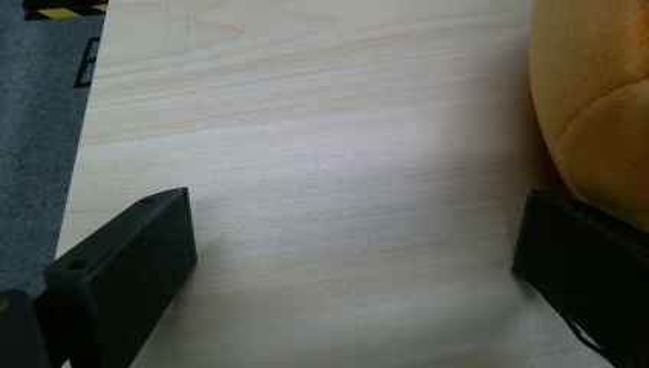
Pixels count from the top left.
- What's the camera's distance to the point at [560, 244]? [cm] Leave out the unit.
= 7.1
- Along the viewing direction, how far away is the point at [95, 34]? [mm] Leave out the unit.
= 1031
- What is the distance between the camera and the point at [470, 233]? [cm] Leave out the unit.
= 10.3
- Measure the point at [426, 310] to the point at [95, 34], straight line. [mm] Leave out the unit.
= 1299
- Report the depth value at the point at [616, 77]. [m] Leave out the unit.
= 0.058
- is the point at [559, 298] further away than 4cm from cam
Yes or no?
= Yes
